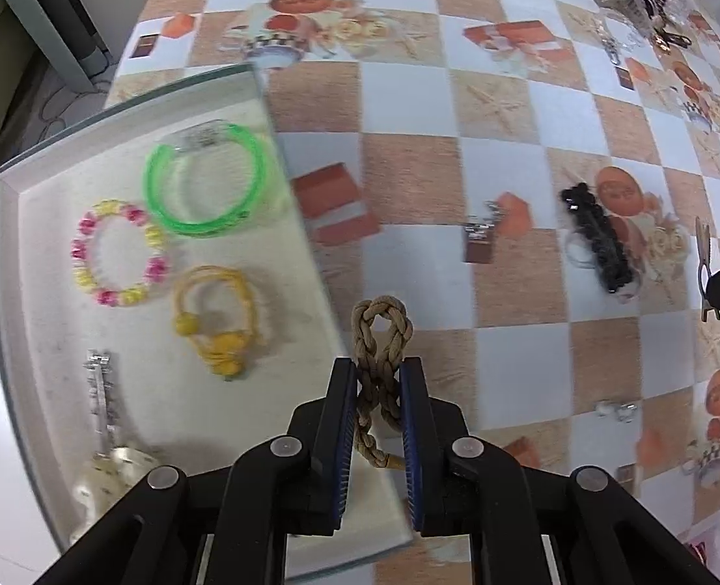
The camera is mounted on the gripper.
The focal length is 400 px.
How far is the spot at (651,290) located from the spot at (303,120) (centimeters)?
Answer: Roughly 28.7 centimeters
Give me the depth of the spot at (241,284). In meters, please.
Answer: Roughly 0.218 meters
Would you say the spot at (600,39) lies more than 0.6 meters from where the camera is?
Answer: No
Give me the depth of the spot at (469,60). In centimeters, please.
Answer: Roughly 27.1 centimeters
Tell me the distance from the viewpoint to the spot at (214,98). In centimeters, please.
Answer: Roughly 23.3 centimeters
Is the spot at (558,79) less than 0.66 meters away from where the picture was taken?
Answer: Yes
